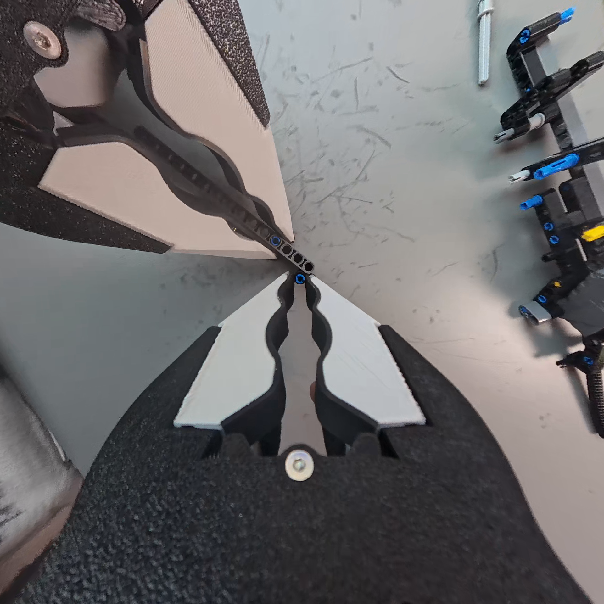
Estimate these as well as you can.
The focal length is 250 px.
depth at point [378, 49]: 14.1 cm
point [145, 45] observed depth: 6.8 cm
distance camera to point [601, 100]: 14.7 cm
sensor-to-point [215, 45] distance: 7.5 cm
